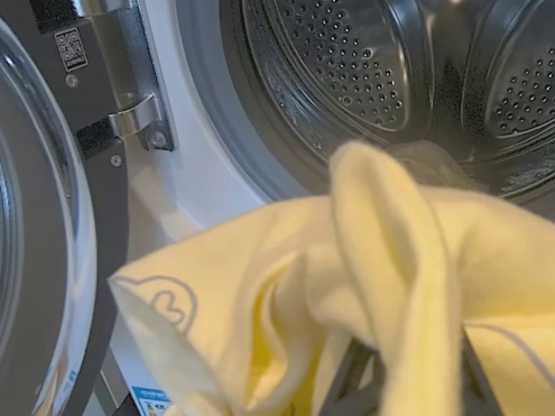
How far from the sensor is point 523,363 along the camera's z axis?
85mm

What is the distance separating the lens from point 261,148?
0.404m

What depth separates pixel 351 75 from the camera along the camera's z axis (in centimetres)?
42.2

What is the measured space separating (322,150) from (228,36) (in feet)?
0.364

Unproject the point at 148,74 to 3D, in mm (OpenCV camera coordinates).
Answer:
(-82, -86, 395)

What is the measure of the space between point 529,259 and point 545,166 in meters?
0.306

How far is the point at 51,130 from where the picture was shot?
25.8cm

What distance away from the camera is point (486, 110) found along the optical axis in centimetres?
38.3

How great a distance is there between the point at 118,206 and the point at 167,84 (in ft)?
0.286

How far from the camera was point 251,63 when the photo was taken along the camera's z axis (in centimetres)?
39.9

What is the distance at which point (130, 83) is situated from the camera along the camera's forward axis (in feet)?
1.289

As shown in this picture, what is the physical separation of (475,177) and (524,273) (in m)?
0.325

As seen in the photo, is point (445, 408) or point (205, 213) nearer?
point (445, 408)

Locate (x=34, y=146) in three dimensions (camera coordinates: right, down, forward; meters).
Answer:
(-0.104, -0.026, 0.272)

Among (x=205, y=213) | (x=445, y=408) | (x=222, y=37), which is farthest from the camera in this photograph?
(x=205, y=213)

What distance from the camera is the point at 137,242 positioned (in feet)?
1.517
